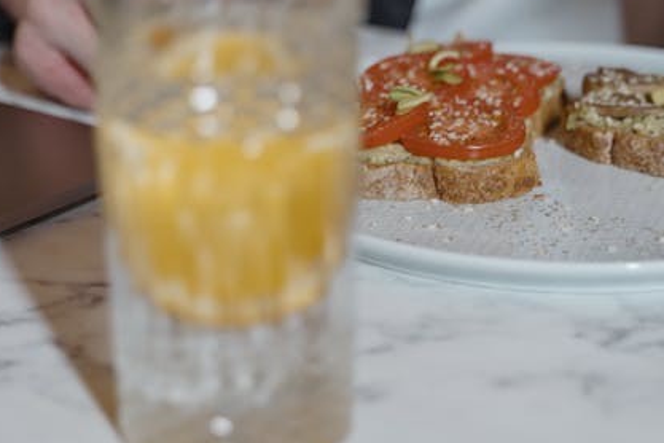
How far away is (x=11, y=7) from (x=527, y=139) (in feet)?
1.72

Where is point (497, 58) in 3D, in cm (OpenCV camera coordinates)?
(12, -11, 103)

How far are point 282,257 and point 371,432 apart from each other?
4.6 inches

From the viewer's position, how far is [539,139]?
1000mm

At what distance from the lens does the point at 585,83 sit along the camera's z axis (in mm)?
1045

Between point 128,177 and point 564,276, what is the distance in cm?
29

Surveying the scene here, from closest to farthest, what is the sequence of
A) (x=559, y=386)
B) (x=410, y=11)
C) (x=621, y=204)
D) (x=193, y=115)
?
(x=193, y=115)
(x=559, y=386)
(x=621, y=204)
(x=410, y=11)

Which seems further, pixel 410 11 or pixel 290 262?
pixel 410 11

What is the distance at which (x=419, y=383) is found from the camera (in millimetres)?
709

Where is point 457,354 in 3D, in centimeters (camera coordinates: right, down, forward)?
(6, 7, 74)

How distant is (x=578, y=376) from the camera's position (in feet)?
2.35

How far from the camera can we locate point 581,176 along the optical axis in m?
0.93

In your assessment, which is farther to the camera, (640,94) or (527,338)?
(640,94)

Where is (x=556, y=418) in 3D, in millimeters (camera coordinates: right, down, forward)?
(104, 91, 678)

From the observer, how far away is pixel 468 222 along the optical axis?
0.86 meters

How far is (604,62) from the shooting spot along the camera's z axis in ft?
3.73

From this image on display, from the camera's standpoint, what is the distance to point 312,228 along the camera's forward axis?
59 cm

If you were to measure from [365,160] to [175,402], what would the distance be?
31cm

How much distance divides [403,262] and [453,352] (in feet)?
0.28

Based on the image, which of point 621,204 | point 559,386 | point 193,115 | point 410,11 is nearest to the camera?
point 193,115

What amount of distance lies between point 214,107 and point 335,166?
6cm

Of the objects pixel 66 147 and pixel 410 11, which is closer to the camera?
pixel 66 147

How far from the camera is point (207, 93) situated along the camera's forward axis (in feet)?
1.85
